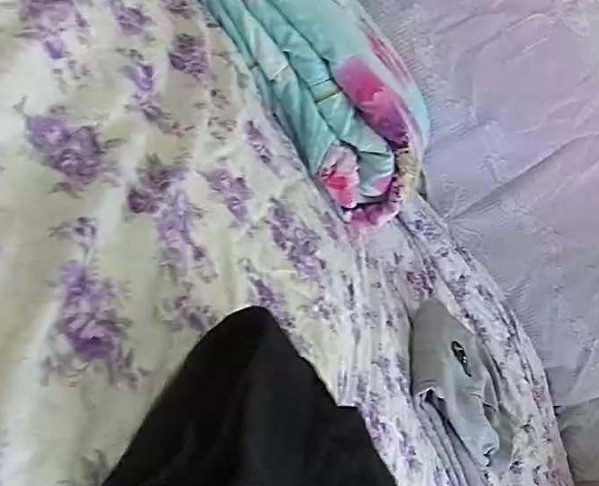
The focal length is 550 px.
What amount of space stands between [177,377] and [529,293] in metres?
0.89

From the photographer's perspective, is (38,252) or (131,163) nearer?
(38,252)

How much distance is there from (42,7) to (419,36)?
28.99 inches

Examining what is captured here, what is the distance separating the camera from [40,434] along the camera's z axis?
0.13 metres

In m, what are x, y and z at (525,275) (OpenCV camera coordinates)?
(0.417, 0.041, 0.949)

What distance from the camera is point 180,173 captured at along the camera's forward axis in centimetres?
27.7

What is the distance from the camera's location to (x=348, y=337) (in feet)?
1.41

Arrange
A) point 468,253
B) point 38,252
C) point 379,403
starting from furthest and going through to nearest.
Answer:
point 468,253 > point 379,403 > point 38,252

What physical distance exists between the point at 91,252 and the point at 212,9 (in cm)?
40.4

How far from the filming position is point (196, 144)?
0.32m

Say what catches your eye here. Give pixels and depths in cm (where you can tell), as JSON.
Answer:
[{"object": "folded turquoise quilt", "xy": [299, 55], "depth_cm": 52.1}, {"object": "grey garment", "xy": [459, 393], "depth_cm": 63.0}, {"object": "black pants", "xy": [272, 410]}]

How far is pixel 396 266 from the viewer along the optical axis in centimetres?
79.1

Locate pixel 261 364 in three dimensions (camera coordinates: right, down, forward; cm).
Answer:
(-1.4, 4.6, 20.4)

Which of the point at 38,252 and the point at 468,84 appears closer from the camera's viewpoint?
the point at 38,252

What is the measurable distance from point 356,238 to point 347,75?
170 mm

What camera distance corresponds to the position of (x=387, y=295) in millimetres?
644

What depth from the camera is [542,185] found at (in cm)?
91.2

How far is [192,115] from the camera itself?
333 millimetres
